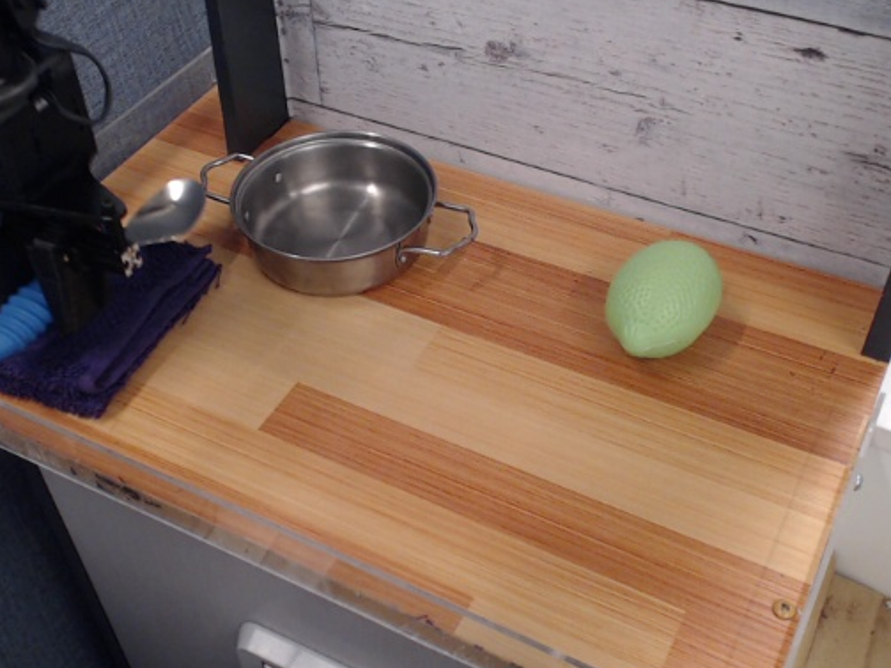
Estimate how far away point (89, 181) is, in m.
0.42
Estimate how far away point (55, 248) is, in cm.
41.2
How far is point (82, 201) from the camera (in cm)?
40.8
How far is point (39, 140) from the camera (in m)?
0.41
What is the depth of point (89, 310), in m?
0.45
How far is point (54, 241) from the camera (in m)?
0.41
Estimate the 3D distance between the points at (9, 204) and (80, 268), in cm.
3.5
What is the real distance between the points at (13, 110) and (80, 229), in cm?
5.2
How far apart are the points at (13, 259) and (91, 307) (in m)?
0.04
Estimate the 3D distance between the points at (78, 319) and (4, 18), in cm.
12.2
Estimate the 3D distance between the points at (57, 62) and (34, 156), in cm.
3.6
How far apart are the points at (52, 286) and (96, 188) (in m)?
0.04
